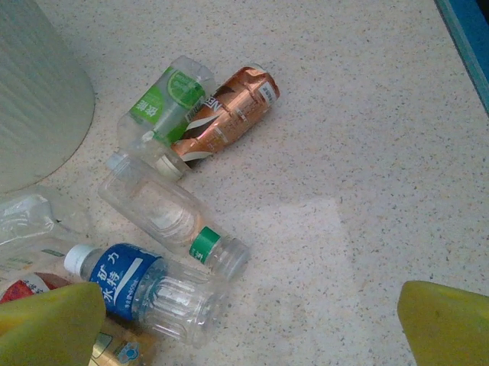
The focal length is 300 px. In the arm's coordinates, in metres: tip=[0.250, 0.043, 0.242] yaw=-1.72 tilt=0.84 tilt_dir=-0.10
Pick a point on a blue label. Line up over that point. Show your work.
Blue label: pixel (119, 270)
Spot straight below the gripper: (261, 302)
Gap right in the image ≈ -0.126 m
Gap up in the image ≈ 0.028 m
Image right, in the arm's axes = (cos(yaw), sin(yaw)) = (cos(-1.72), sin(-1.72)) = (-0.149, -0.989)
Image up, in the arm's axes = (-sin(yaw), cos(yaw)) = (0.989, -0.149)
Move = gap right · image right + gap up · image up = -0.126 · (-0.149, -0.989) + 0.028 · (0.989, -0.149) = (0.046, 0.120) m
Goal = tip + move = (0.250, 0.043) + (0.046, 0.120) = (0.296, 0.163) m
Length of the move = √(0.046² + 0.120²) = 0.129 m
Lined up before moving (within 0.02 m)? 0.129 ≥ 0.02, so no
